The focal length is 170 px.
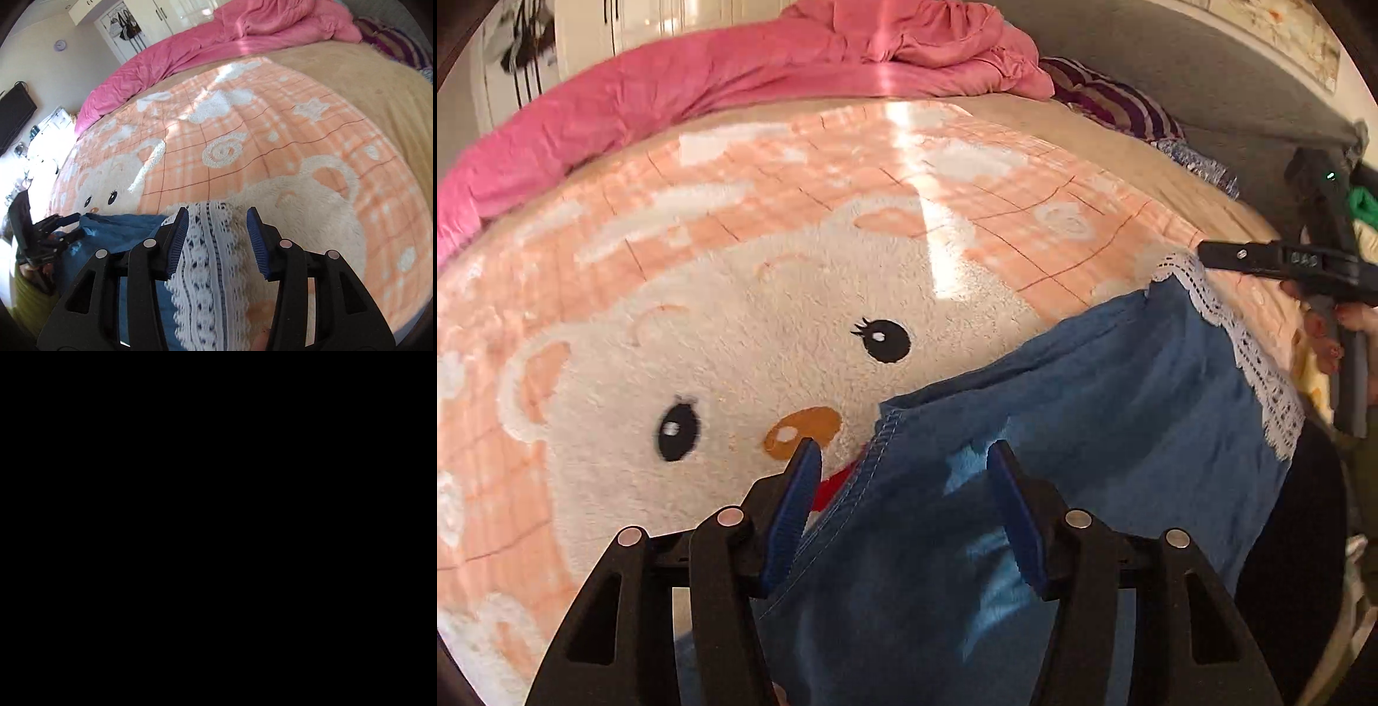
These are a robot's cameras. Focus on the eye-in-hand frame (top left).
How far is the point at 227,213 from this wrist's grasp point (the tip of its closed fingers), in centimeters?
1.1

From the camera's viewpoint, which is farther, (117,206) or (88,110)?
(88,110)

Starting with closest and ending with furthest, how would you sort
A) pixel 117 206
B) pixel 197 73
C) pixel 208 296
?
1. pixel 208 296
2. pixel 117 206
3. pixel 197 73

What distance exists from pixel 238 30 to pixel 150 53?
443 mm

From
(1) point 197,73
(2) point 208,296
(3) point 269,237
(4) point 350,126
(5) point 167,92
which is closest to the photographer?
(3) point 269,237

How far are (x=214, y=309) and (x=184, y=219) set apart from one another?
0.08 meters

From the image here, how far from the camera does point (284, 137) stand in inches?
7.99

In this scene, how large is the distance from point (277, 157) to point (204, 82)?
1.143 ft

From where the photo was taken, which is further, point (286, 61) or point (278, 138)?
point (286, 61)

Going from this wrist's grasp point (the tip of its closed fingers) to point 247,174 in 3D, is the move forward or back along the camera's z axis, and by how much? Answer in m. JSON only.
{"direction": "forward", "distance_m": 0.065}

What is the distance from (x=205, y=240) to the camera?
4.88 inches

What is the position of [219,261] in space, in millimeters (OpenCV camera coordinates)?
(2, 68, 114)

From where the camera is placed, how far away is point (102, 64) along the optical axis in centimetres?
198.0

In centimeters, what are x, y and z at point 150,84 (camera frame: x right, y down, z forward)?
(-33.0, -44.0, 69.9)

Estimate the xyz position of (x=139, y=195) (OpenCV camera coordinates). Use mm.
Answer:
(-124, 38, 249)

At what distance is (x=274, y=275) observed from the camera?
0.06 meters

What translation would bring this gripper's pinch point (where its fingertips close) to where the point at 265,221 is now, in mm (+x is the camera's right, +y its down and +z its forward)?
(46, 11, 20)

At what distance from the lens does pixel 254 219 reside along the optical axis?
99 mm

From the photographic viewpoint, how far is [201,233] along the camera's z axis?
12.8 centimetres

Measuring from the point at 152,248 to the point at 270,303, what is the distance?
0.350ft

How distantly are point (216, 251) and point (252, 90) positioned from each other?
0.982 feet

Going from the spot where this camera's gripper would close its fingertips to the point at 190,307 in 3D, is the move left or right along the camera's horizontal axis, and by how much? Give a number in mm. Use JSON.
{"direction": "left", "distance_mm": 21}

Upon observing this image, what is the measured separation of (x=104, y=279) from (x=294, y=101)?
30.8cm

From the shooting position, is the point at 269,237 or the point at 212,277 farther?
the point at 212,277

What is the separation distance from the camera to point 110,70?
2217mm

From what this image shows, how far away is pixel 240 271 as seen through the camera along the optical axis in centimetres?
11.2

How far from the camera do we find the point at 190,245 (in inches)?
4.96
